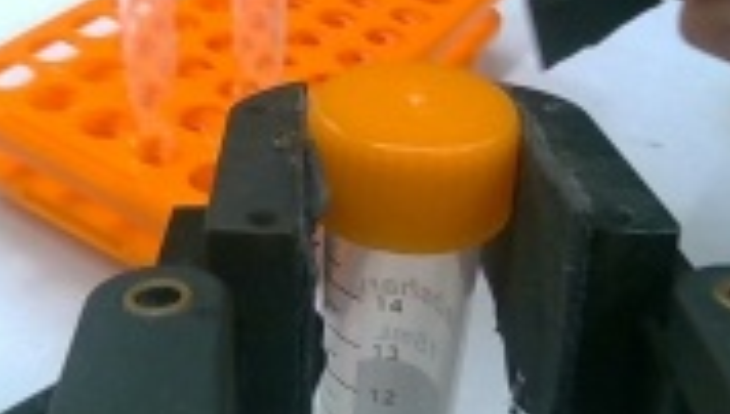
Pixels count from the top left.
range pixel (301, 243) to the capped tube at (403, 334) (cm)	2.7
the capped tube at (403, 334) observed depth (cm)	10.1
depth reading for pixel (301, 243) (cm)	7.8
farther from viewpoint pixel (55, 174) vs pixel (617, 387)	pixel (55, 174)
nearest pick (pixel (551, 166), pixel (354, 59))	pixel (551, 166)
